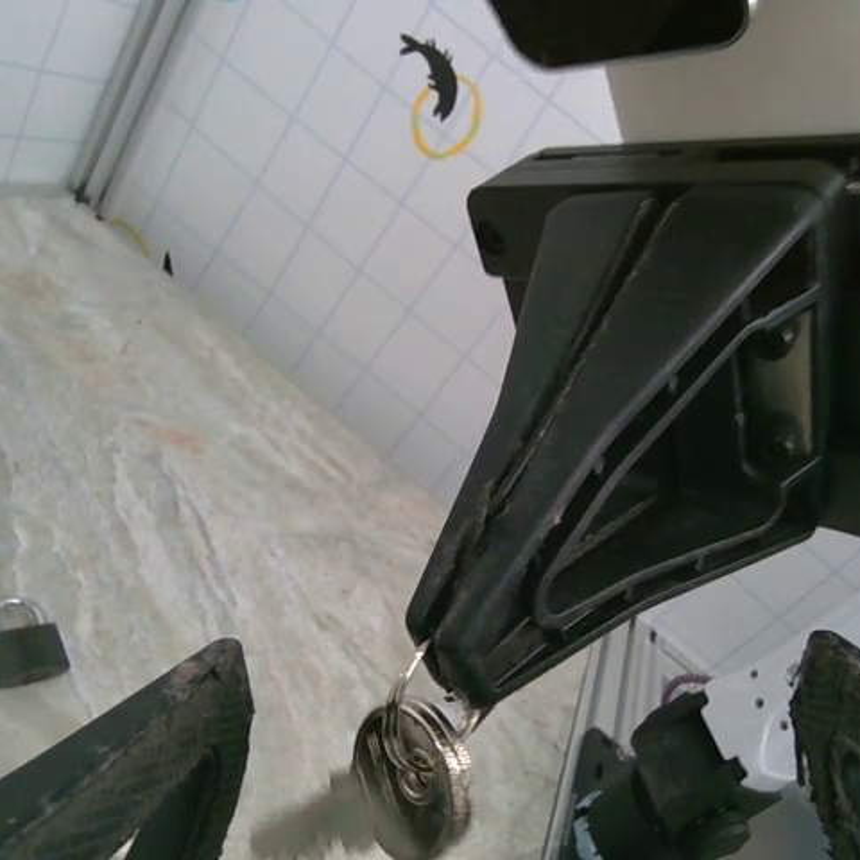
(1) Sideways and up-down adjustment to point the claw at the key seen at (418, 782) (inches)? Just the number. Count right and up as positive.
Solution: -0.5, -0.2
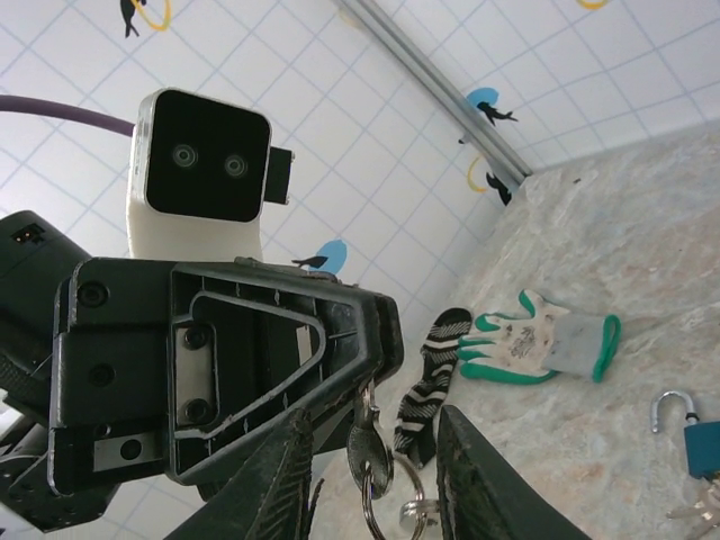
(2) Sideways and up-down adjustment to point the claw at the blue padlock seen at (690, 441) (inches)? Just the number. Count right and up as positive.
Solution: +9.0, -6.8
